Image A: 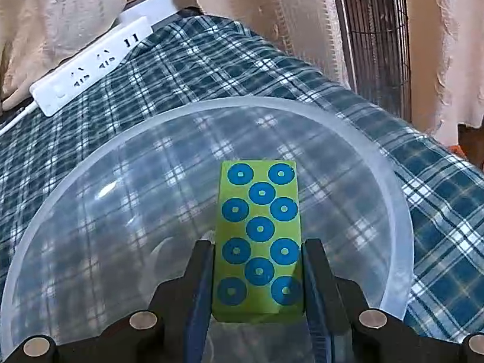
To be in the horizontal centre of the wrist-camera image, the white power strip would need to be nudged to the right.
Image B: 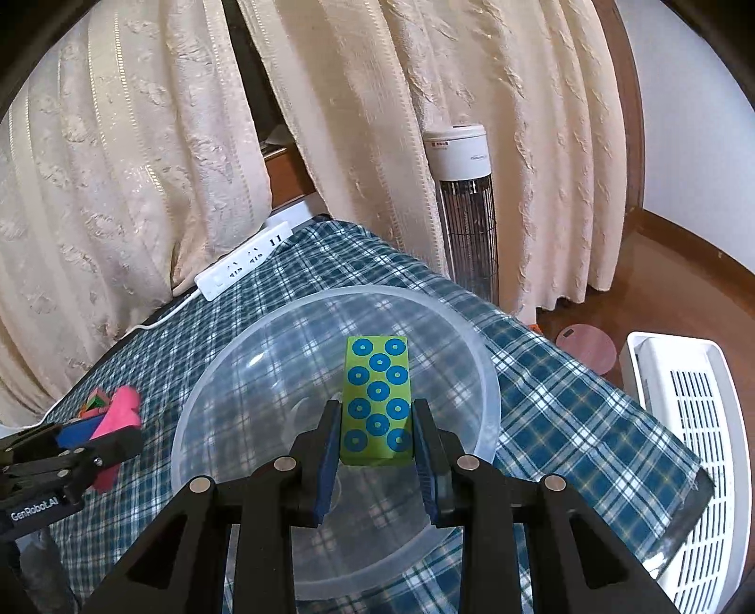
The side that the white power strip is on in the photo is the left.
